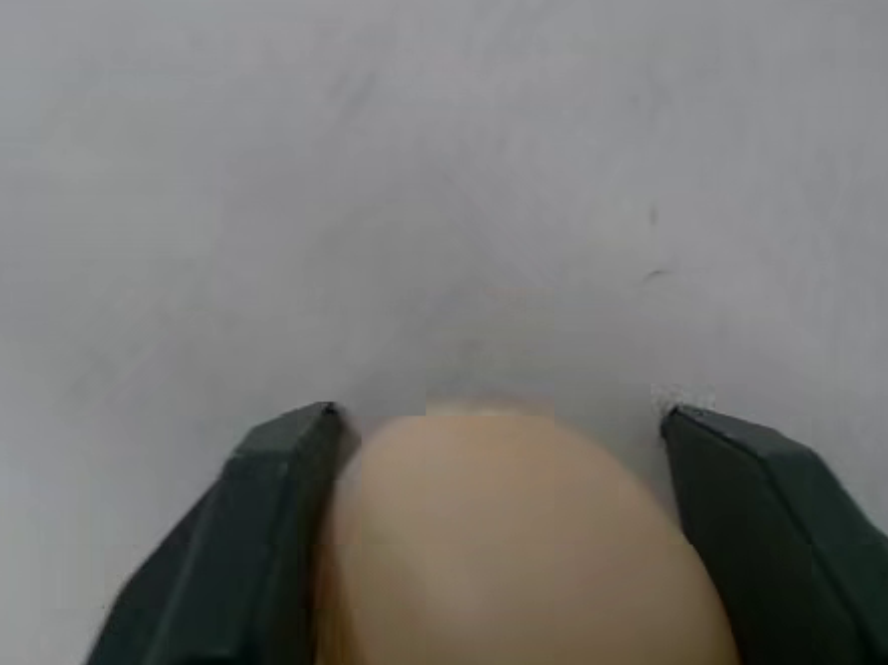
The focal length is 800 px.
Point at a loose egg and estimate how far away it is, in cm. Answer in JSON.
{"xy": [517, 613], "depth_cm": 6.7}
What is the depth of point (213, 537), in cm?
6.8
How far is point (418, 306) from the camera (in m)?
0.11
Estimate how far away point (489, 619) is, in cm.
6.7
